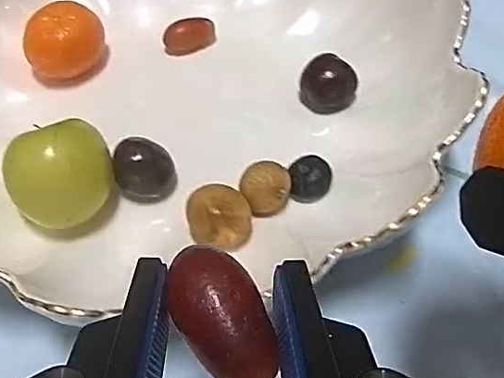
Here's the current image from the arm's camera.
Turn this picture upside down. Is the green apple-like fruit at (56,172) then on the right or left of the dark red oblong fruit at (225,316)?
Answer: right
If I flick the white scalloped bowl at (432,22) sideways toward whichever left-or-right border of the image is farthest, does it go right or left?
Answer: left
